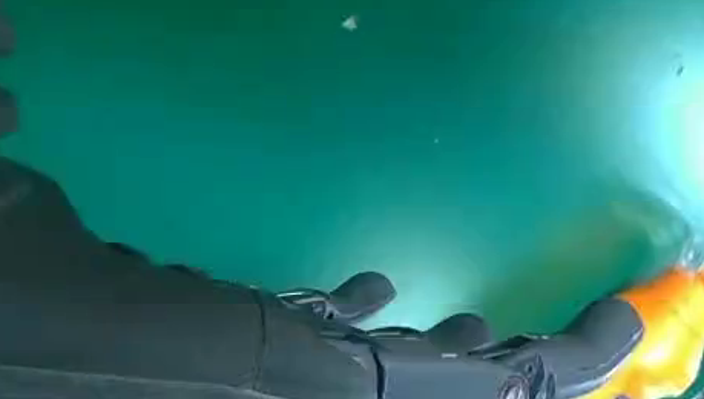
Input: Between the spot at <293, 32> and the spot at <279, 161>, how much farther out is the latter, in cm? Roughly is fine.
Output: The spot at <279, 161> is 3 centimeters farther back.
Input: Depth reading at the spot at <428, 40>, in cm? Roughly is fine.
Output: Looks like 24 centimeters.
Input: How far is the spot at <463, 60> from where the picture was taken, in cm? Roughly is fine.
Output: Looks like 25 centimeters.
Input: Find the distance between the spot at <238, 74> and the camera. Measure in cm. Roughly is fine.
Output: It's about 22 centimeters away.
